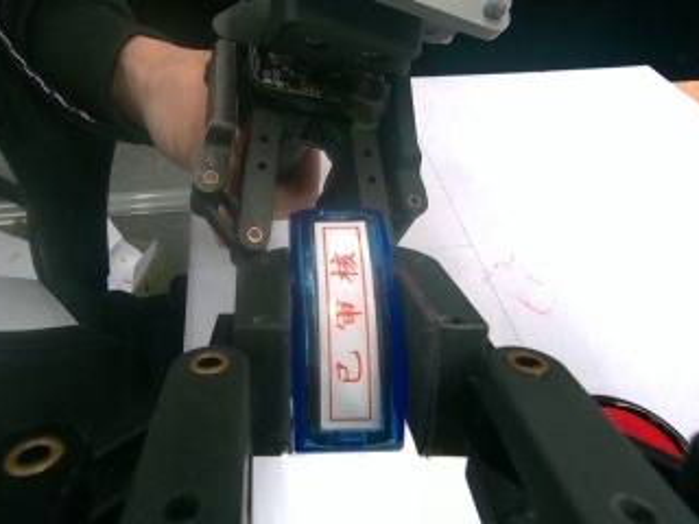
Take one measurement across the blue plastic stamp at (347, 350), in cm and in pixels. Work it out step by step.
Physical span ~ 4.3 cm
Opposite edges: (346, 210), (349, 448)
Span in the image = sqrt((349 - 346)**2 + (448 - 210)**2) = 238 px
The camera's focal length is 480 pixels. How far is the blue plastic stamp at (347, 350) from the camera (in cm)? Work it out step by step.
Distance = focal length * physical span / span in the image = 480 * 4.3 / 238 = 8.7 cm
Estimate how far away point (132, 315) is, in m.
0.361
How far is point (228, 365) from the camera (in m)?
0.070
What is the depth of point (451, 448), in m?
0.078
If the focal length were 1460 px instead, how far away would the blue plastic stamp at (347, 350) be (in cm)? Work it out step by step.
Distance = focal length * physical span / span in the image = 1460 * 4.3 / 238 = 26.4 cm
